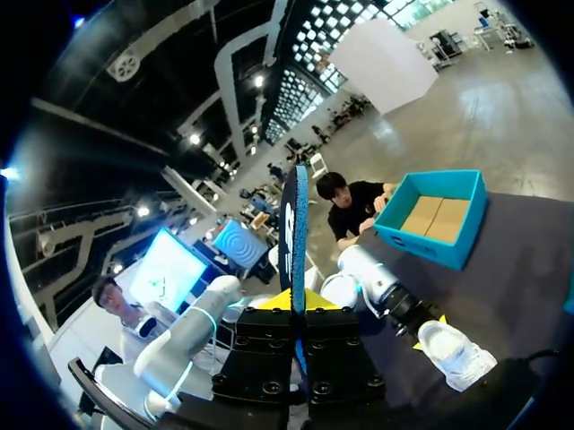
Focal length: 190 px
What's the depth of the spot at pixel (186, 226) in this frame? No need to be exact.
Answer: About 5.93 metres from the camera.
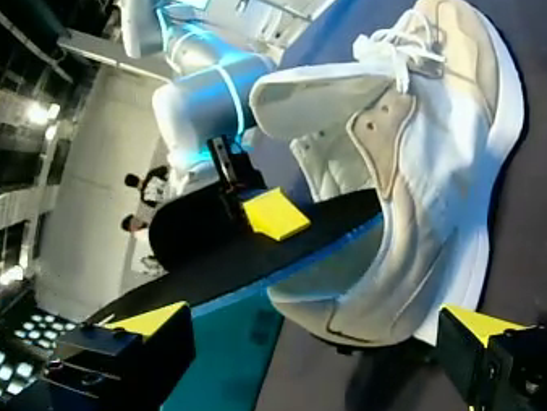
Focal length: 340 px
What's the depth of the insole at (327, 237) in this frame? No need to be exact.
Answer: About 0.17 metres from the camera.
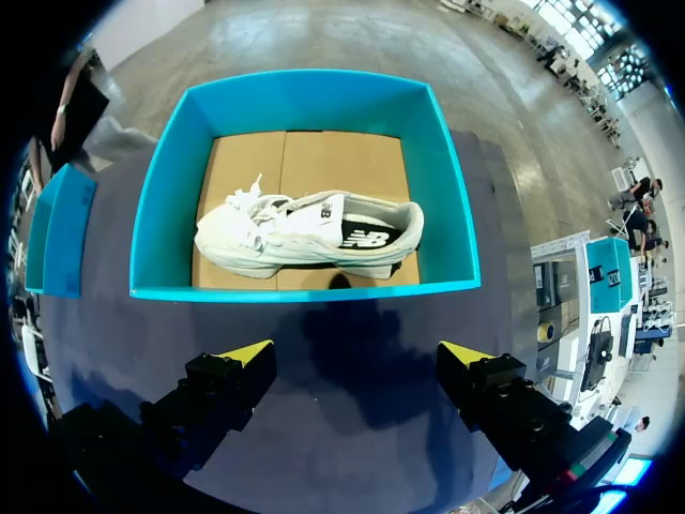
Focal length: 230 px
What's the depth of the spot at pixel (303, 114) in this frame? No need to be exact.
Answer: About 0.30 metres from the camera.
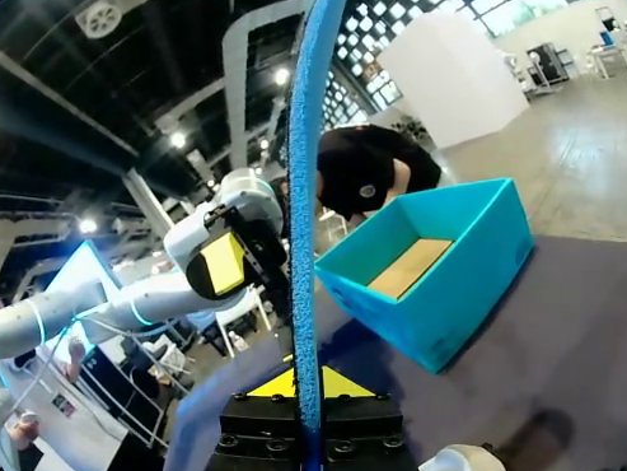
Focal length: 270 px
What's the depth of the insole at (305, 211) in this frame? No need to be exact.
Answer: About 0.07 metres from the camera.
